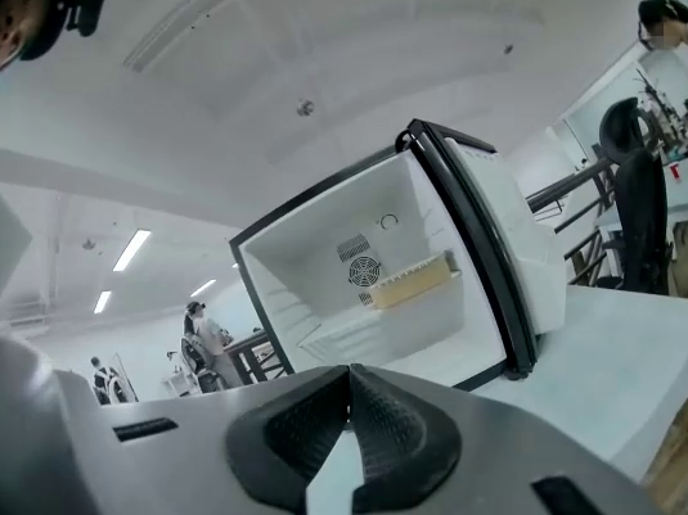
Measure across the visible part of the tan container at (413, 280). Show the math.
Actual span ≈ 14.8 cm
Edges: (372, 301), (449, 264)
Apparent span = √((449 - 372)² + (301 - 264)²) = 85 px
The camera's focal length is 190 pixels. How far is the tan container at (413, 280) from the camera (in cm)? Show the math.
Depth = focal length · actual span / apparent span = 190 · 14.8 / 85 = 33.1 cm
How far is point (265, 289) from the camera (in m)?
0.361
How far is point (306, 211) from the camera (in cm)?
33.9
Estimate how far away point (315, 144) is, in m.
2.583
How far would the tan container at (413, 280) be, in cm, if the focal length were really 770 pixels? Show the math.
Depth = focal length · actual span / apparent span = 770 · 14.8 / 85 = 134.1 cm
